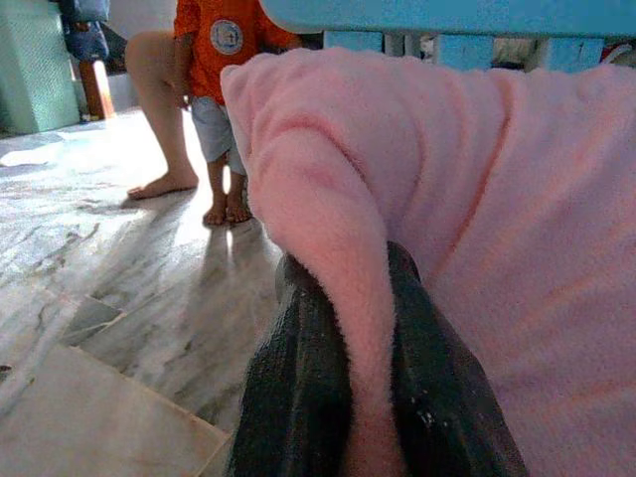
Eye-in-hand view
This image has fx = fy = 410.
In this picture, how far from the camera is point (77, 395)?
Looks like 58.6 centimetres.
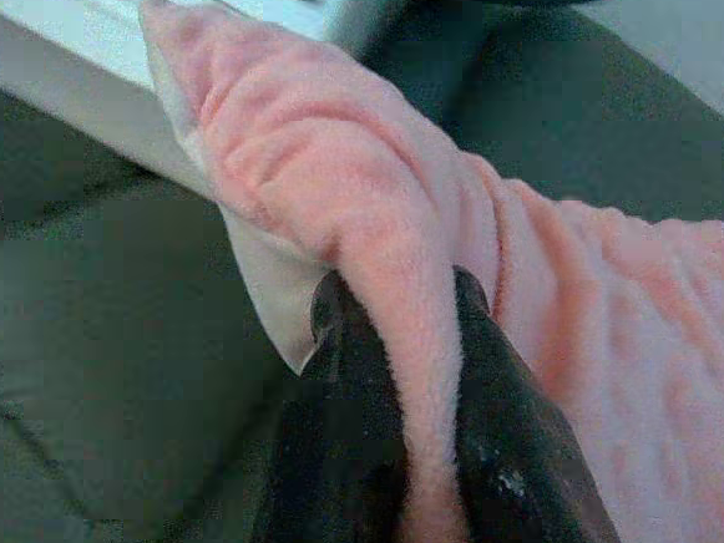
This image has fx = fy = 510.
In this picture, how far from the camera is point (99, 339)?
Looks like 36.6 centimetres.
